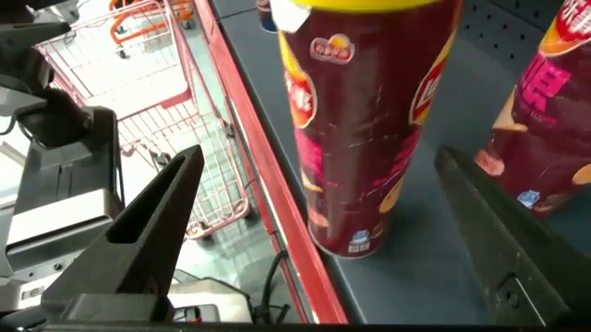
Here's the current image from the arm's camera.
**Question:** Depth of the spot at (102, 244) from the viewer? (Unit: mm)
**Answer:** 76 mm.

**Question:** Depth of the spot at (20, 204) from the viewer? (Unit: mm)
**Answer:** 458 mm.

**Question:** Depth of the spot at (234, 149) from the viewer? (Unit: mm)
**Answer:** 1461 mm.

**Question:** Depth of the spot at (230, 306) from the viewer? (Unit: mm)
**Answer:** 905 mm.

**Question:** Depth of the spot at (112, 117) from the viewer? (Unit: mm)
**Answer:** 575 mm.

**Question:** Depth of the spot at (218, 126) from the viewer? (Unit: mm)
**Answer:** 1570 mm.

